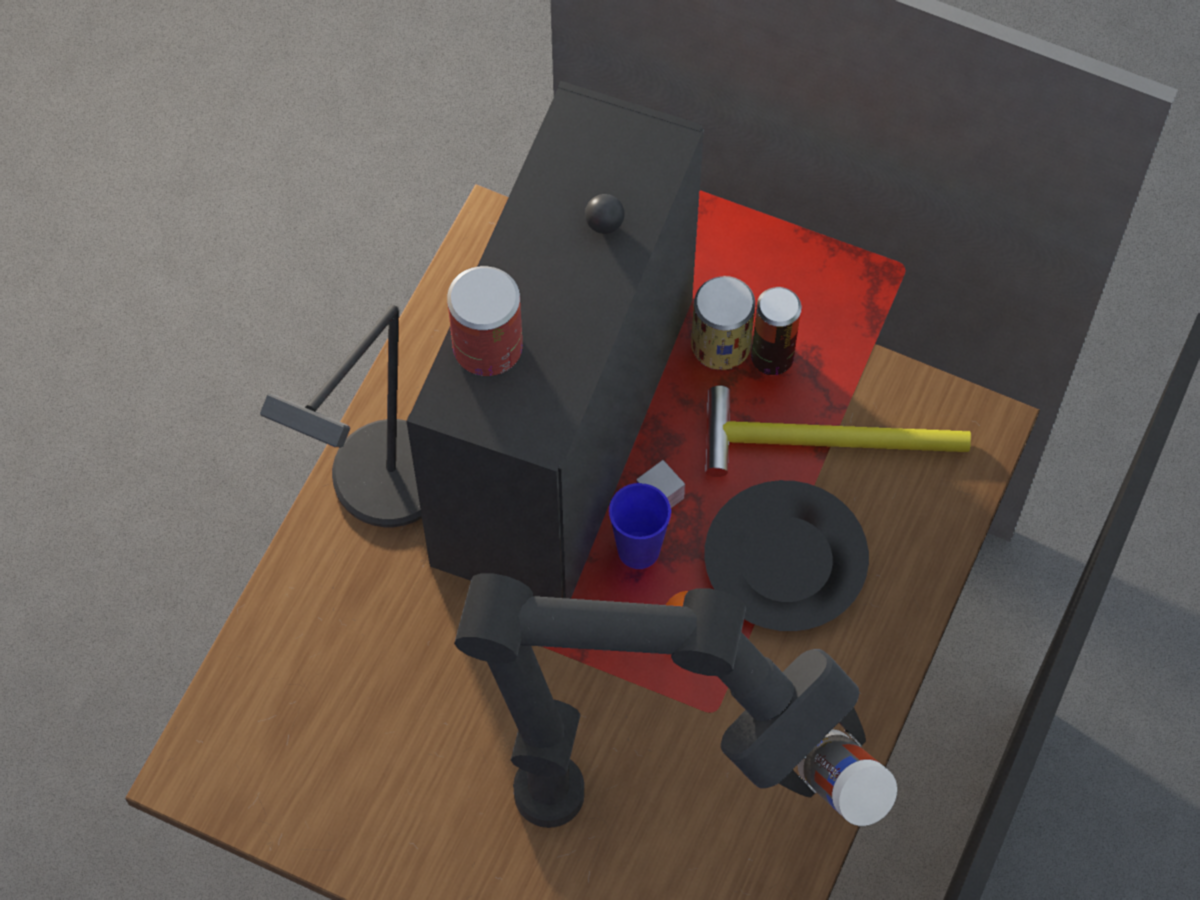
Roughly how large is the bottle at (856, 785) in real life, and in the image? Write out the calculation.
Physical size: about 9.7 cm
Edge pixels: (815, 747), (886, 812)
Size in the image = sqrt((886 - 815)^2 + (812 - 747)^2) = 96 px
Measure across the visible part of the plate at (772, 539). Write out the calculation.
Physical size: about 19.2 cm
Edge pixels: (731, 498), (843, 610)
Size in the image = sqrt((843 - 731)^2 + (610 - 498)^2) = 158 px
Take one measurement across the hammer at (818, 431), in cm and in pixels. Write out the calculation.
Physical size: about 31.4 cm
Edge pixels: (707, 431), (967, 431)
Size in the image = 967 - 707 = 260 px
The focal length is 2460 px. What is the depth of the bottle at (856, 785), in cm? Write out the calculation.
Distance from the camera = focal length * physical size / size in the image = 2460 * 9.7 / 96 = 248.6 cm
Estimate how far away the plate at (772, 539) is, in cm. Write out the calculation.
Distance from the camera = focal length * physical size / size in the image = 2460 * 19.2 / 158 = 298.9 cm
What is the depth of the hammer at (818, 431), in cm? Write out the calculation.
Distance from the camera = focal length * physical size / size in the image = 2460 * 31.4 / 260 = 297.1 cm
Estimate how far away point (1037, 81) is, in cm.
287.6
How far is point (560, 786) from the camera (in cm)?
271.0
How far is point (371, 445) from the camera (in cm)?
296.8
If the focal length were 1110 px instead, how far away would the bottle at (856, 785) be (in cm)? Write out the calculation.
Distance from the camera = focal length * physical size / size in the image = 1110 * 9.7 / 96 = 112.2 cm
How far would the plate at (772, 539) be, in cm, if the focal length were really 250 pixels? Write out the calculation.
Distance from the camera = focal length * physical size / size in the image = 250 * 19.2 / 158 = 30.4 cm
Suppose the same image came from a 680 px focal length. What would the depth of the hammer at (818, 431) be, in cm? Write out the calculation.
Distance from the camera = focal length * physical size / size in the image = 680 * 31.4 / 260 = 82.1 cm
